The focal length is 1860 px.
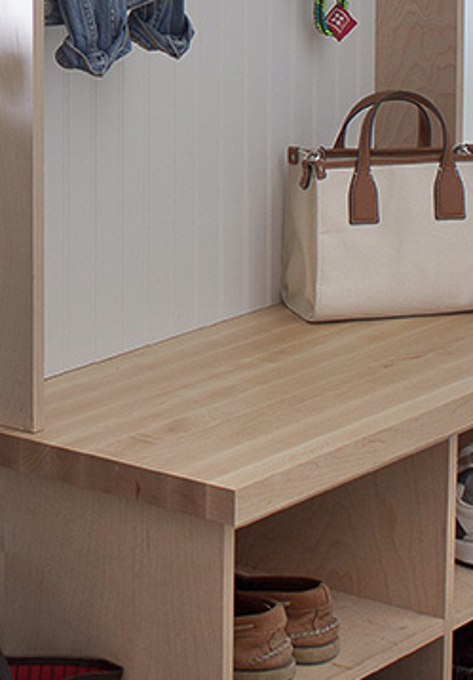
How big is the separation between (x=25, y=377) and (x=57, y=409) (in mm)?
130

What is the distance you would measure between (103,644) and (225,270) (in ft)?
2.41

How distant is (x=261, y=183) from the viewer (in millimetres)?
2675

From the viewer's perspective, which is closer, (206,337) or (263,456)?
(263,456)

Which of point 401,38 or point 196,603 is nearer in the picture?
point 196,603

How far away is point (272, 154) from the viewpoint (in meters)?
2.69

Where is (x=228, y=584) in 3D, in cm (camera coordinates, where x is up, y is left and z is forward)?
(-25, 1, 192)

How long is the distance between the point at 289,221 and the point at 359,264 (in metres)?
0.13

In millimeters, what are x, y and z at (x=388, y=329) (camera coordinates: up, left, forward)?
(14, -209, 2563)

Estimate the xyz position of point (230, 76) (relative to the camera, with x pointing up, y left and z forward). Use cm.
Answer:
(36, 1, 258)

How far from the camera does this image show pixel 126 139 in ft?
7.93

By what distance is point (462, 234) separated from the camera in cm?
260

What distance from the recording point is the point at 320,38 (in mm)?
2736

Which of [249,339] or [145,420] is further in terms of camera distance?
[249,339]

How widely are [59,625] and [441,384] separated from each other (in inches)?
21.9

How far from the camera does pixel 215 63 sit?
255cm

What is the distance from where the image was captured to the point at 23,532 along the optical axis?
211 centimetres

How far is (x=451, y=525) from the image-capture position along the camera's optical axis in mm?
2271

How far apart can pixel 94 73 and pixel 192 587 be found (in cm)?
63

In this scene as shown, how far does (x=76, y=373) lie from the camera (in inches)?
92.8

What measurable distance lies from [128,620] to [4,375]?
310 mm
